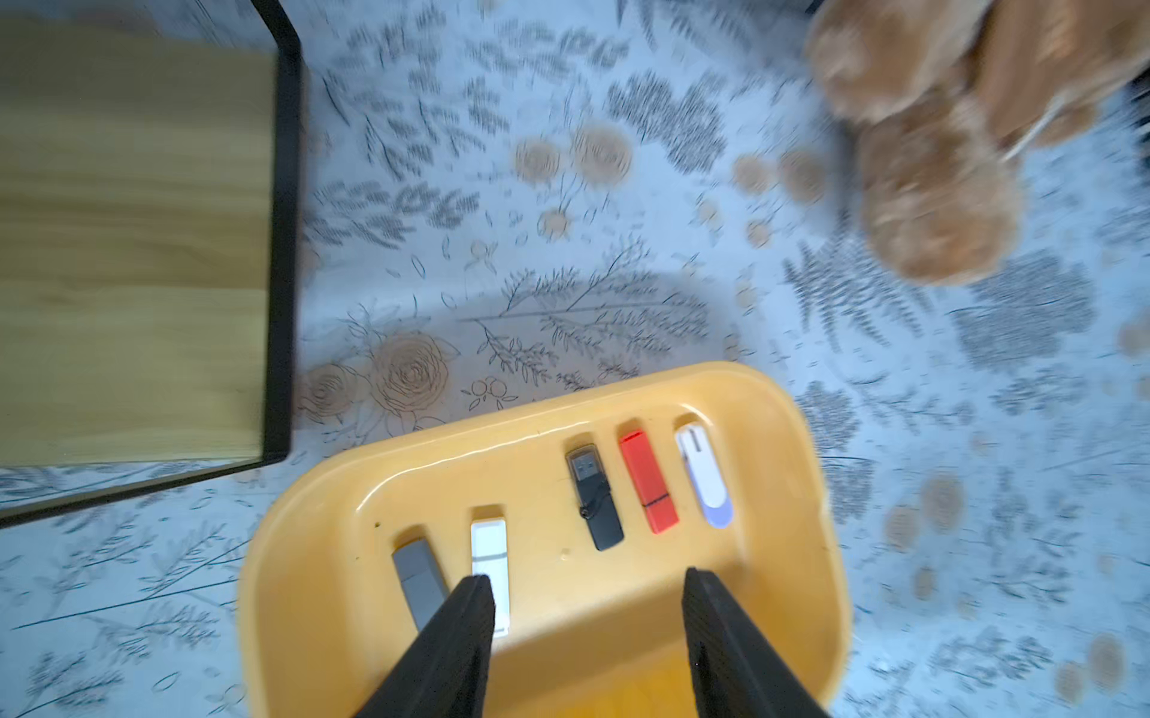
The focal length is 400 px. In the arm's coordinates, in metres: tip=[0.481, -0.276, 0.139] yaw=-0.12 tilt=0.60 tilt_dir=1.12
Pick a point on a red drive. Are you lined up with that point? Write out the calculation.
Red drive: at (636, 447)
Going straight down, the gripper lands at: (526, 479)
Offset right in the picture ~ 0.065 m
Offset up in the picture ~ 0.015 m
Picture right, in the arm's axes = (cos(yaw), sin(yaw)) = (cos(-0.12), sin(-0.12)) = (0.993, -0.120)
Picture up, in the arm's axes = (-sin(yaw), cos(yaw)) = (0.120, 0.993)
Move = offset right * picture right + offset up * picture up = 0.065 * (0.993, -0.120) + 0.015 * (0.120, 0.993) = (0.066, 0.007) m
Goal = tip + move = (0.481, -0.276) + (0.066, 0.007) = (0.547, -0.269) m
Length of the move = sqrt(0.066**2 + 0.007**2) = 0.066 m
Lined up (within 0.02 m)? 0.066 >= 0.02, so no
